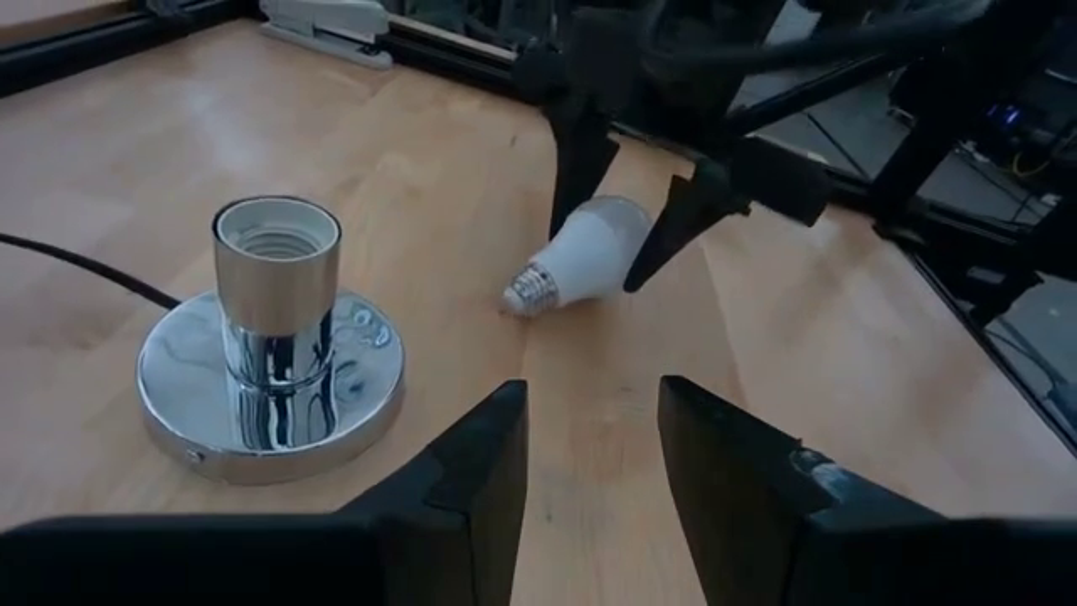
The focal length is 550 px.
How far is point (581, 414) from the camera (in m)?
0.264
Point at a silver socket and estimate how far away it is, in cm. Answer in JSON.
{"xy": [273, 320], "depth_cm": 18.5}
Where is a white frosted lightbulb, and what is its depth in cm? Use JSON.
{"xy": [576, 249], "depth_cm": 29.3}
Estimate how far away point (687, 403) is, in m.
0.092
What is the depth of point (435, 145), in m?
0.442
